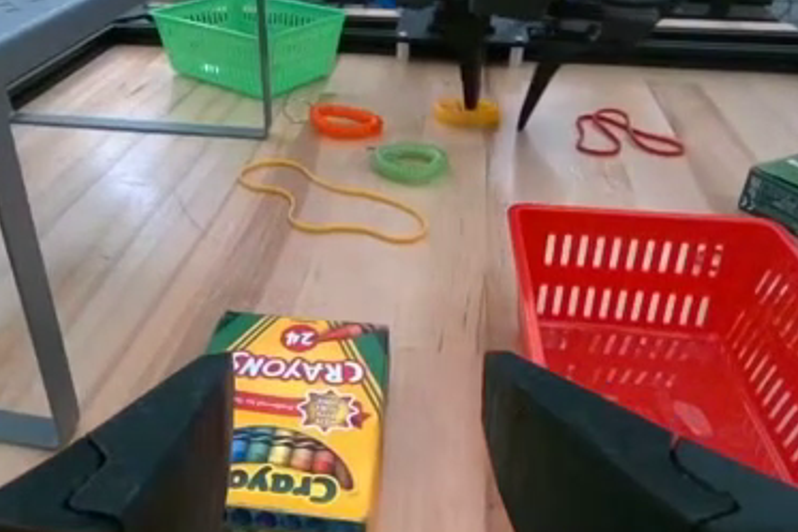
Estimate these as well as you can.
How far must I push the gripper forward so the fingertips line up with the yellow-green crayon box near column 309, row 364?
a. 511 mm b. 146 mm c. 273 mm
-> b. 146 mm
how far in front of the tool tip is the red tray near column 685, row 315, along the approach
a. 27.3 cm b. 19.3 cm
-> b. 19.3 cm
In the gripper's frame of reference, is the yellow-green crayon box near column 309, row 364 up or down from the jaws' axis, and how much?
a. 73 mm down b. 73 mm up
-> a. 73 mm down
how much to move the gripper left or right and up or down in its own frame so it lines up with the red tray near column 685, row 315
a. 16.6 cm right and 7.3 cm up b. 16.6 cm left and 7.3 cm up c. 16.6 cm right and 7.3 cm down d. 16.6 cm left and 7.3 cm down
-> c. 16.6 cm right and 7.3 cm down
